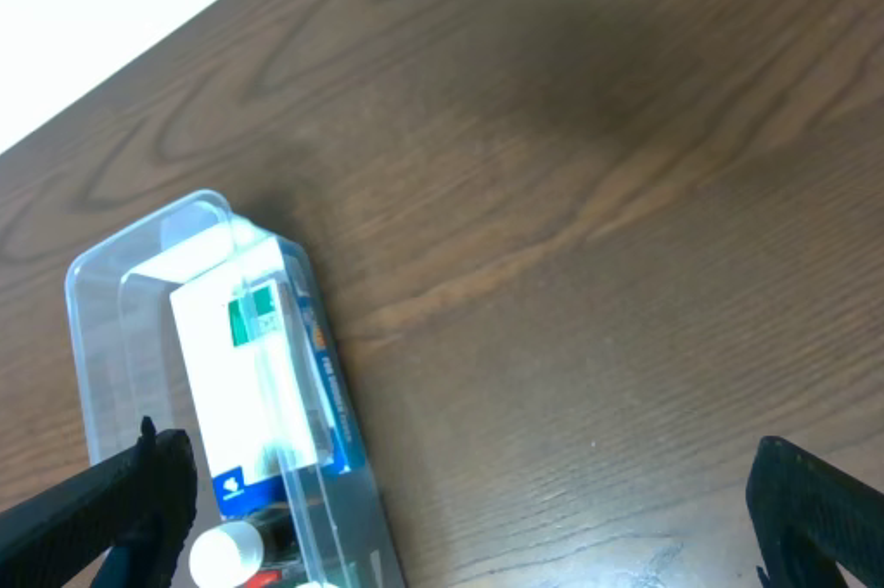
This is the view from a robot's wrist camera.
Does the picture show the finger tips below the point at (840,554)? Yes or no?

No

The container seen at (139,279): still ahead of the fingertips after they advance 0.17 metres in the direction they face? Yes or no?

Yes

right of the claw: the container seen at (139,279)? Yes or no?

No

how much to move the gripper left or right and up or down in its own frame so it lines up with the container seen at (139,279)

Left by 0.233 metres, down by 0.094 metres

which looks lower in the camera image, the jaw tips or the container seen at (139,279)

The jaw tips

